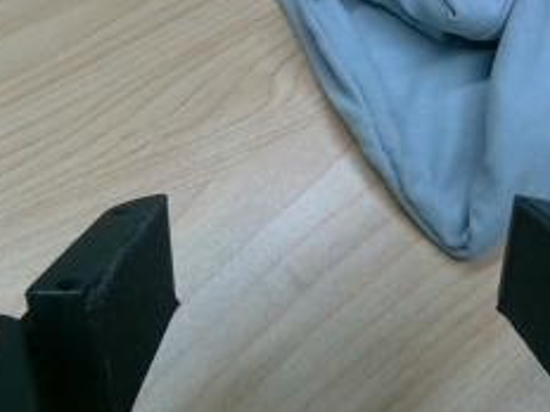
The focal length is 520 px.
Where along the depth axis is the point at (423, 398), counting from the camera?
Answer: Depth: 118 millimeters.
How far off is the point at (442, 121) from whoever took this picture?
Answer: Close to 159 millimeters.
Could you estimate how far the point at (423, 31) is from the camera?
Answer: Looks like 182 millimeters.
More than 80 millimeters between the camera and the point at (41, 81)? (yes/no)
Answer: yes
